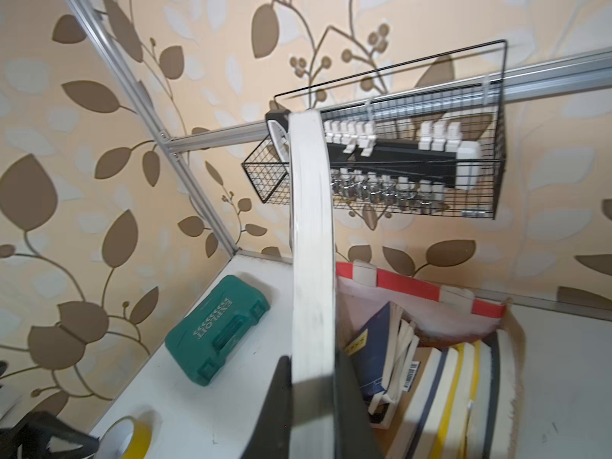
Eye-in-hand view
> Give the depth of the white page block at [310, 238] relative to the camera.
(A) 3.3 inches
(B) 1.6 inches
(A) 3.3 inches
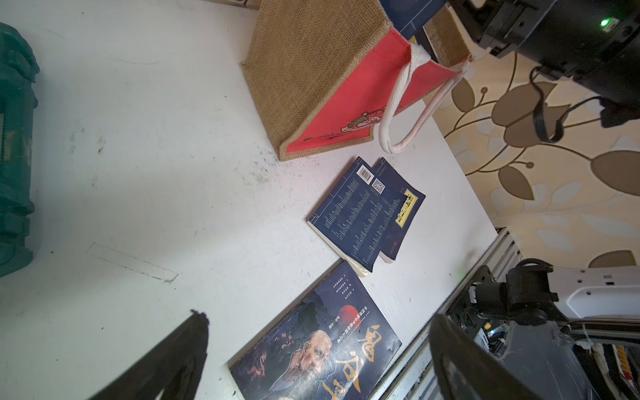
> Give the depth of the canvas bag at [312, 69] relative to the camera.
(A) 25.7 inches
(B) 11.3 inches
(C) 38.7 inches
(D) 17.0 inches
(B) 11.3 inches
